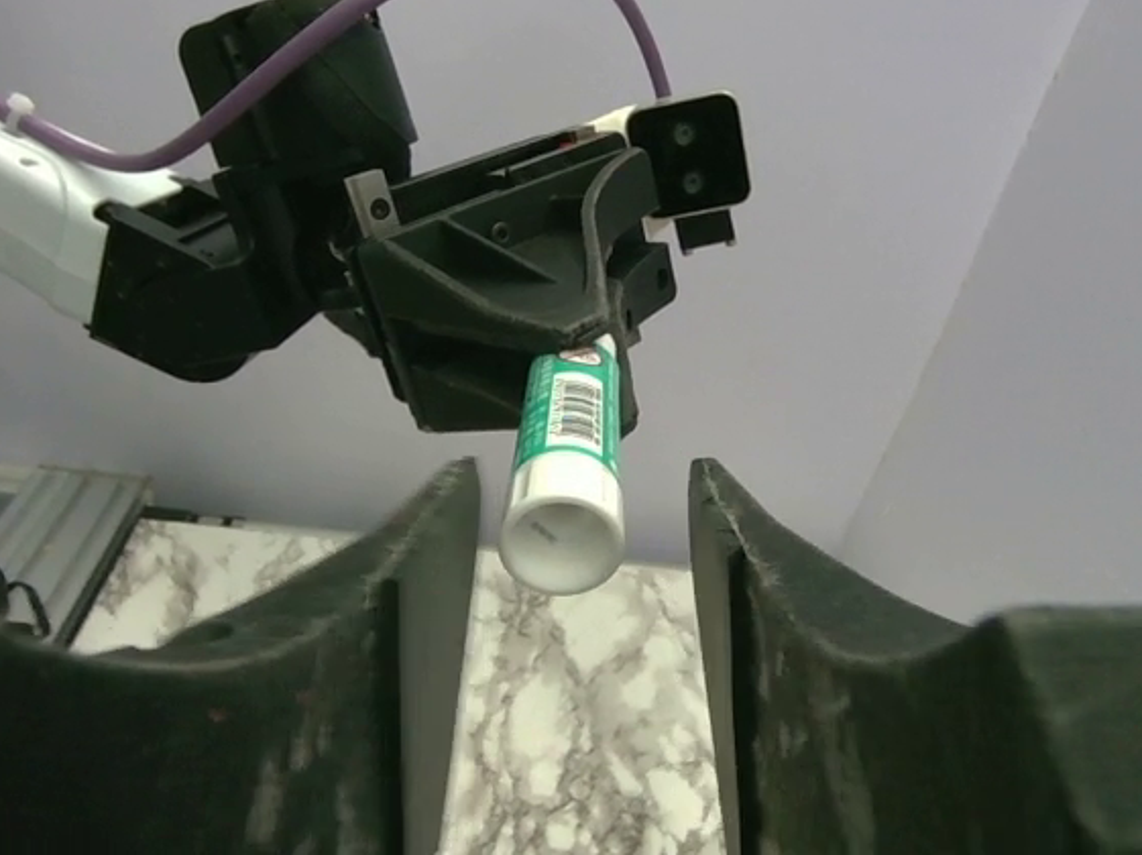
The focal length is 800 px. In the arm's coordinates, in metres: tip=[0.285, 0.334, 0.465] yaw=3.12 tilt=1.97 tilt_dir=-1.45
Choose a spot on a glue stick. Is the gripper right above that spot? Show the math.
Glue stick: pixel (560, 534)
Going straight down, the gripper lands at: (587, 476)
Offset right in the picture ≈ -0.005 m
Offset up in the picture ≈ -0.023 m
Picture right, in the arm's axes = (cos(yaw), sin(yaw)) = (cos(3.12), sin(3.12)) = (-1.000, 0.022)
Picture up, in the arm's axes = (-sin(yaw), cos(yaw)) = (-0.022, -1.000)
Move = offset right × picture right + offset up × picture up = -0.005 × (-1.000, 0.022) + (-0.023) × (-0.022, -1.000) = (0.006, 0.023) m
Target = tip + move = (0.285, 0.334) + (0.006, 0.023) = (0.291, 0.357) m
Length of the move = √(0.006² + 0.023²) = 0.024 m
Lined up (within 0.02 m)? 0.024 ≥ 0.02, so no
